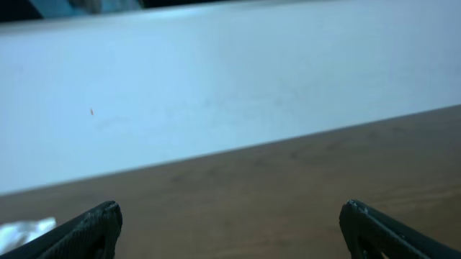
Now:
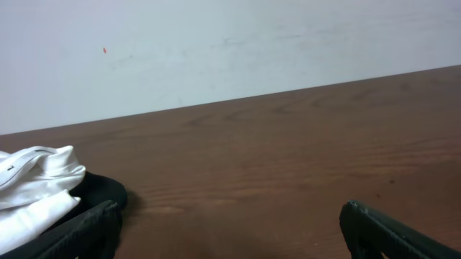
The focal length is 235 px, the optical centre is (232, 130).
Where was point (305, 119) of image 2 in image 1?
[284, 171]
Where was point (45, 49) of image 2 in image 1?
[33, 112]
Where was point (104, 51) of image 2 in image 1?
[91, 113]
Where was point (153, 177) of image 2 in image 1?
[135, 239]
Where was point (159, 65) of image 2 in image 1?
[144, 123]
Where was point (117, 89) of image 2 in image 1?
[102, 147]
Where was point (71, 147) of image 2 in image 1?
[53, 220]
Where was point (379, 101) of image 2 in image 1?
[350, 149]
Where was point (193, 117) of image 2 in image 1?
[176, 172]
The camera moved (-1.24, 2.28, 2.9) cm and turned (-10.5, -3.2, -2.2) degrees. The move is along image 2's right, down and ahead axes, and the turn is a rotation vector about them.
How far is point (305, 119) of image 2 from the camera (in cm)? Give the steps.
In image 1: (284, 171)
Lens distortion: small
With the camera's turn undone = (284, 171) rotated by (10.5, 3.2, 2.2) degrees = (296, 130)
Shift in y = 130 - 119 = 11 px
Pixels from centre = 130 - 130 = 0 px
Depth = (focal length × move down - pixels from centre × move ahead) / shift = (235 × 2.28 - 0 × 2.9) / 11 = (535.8 - 0) / 11 = 535.8 / 11 = 48.7 cm
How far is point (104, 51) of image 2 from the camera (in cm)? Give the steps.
In image 1: (91, 113)
Lens distortion: small
With the camera's turn undone = (91, 113) rotated by (10.5, 3.2, 2.2) degrees = (106, 65)
Shift in y = 65 - 51 = 14 px
Pixels from centre = 65 - 130 = -65 px
Depth = (focal length × move down - pixels from centre × move ahead) / shift = (235 × 2.28 - (-65) × 2.9) / 14 = (535.8 - (-188.5)) / 14 = 724.3 / 14 = 51.7 cm
